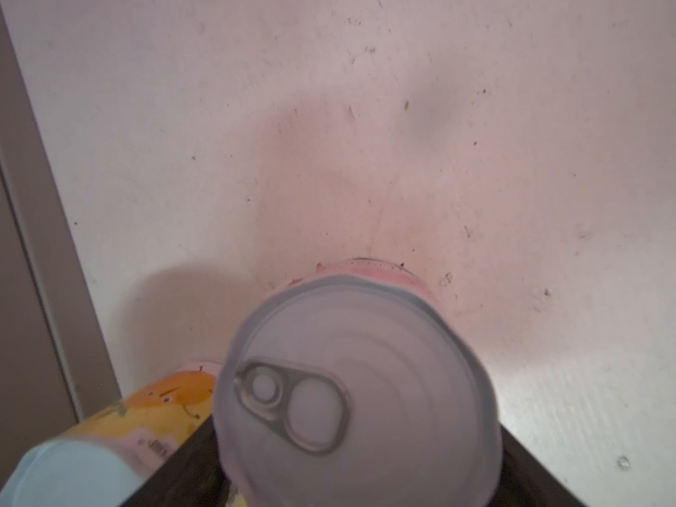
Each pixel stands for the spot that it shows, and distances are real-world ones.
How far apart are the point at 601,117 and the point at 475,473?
0.441ft

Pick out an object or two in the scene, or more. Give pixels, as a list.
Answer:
- pink can (357,373)

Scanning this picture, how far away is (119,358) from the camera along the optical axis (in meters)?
0.160

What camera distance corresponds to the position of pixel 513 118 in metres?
0.119

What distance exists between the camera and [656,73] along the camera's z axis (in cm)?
10.9

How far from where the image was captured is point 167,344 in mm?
154

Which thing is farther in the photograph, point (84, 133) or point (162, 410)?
point (84, 133)

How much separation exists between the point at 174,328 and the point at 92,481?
70mm

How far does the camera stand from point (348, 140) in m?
0.133

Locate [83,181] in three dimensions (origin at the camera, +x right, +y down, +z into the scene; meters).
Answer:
(-0.141, -0.038, 0.161)

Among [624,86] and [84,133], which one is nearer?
[624,86]

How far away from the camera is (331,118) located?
0.134 meters

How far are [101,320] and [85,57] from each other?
0.136 meters

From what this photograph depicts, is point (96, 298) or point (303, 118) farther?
point (96, 298)

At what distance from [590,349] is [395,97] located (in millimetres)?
132

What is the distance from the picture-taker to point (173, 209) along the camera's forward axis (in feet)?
0.496

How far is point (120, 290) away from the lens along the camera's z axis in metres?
0.159

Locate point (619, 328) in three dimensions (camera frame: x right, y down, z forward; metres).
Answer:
(0.117, 0.029, 0.115)
